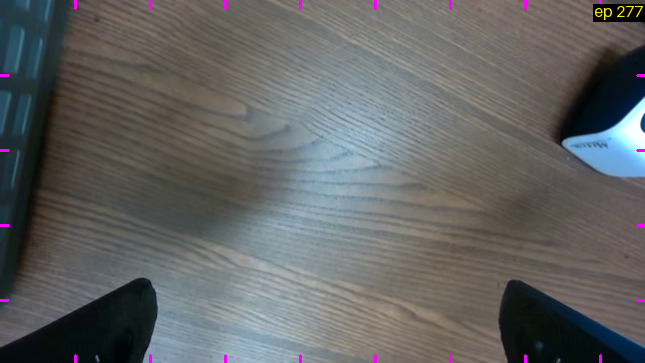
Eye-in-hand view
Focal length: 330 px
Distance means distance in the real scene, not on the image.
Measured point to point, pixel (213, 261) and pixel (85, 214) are 110 mm apart.
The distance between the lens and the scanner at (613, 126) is 298 mm.
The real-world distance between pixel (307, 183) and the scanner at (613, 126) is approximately 286 mm.
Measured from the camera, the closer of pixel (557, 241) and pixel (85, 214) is pixel (85, 214).
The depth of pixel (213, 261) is 294 mm.
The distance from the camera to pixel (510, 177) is 348 mm.
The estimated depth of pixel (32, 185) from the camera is 256 mm.
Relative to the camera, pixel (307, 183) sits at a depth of 303 mm.
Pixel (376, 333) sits 339 mm from the camera.
